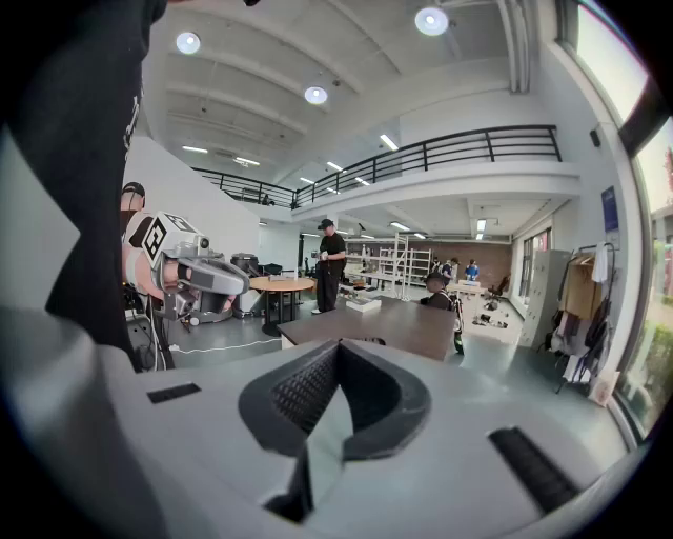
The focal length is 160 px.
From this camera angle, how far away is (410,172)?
2962 millimetres

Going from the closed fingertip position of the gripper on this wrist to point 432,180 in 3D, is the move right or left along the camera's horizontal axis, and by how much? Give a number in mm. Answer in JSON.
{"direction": "right", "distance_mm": 1685}

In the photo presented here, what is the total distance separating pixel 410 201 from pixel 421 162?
901mm

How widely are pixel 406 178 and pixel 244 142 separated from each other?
728.2cm

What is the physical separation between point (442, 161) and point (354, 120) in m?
3.034

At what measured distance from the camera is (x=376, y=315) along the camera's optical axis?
112.0 cm

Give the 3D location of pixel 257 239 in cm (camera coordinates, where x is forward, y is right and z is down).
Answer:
(397.2, -218.4, -66.3)

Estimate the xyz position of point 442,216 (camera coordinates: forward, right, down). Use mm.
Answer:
(4155, 3103, -1430)

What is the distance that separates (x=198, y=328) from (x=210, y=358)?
834mm

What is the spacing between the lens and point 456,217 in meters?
3.944

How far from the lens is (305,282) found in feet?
7.643

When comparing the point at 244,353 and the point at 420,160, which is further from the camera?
the point at 420,160

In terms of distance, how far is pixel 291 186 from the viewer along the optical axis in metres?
9.485

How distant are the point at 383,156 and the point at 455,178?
6.256ft

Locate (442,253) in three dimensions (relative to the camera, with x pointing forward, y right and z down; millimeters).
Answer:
(6027, 4397, -465)

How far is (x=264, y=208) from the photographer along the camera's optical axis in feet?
17.634

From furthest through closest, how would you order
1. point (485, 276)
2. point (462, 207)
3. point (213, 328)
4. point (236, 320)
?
point (485, 276) → point (462, 207) → point (236, 320) → point (213, 328)

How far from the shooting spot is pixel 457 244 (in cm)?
553.2

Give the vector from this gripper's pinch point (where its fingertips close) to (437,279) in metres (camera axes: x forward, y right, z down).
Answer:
(1.620, 1.206, 0.132)

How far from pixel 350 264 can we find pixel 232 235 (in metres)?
3.153

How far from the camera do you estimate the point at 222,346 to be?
5.209 ft

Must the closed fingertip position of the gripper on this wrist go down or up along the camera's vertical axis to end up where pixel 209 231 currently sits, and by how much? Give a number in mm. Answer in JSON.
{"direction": "up", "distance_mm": 826}

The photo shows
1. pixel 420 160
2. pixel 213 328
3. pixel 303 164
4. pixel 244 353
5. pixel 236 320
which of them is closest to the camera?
pixel 244 353

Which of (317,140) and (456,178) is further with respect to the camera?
(317,140)

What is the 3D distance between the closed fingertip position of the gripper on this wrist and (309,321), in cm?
91.6

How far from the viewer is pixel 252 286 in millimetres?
1855

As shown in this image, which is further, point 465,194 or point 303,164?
point 303,164
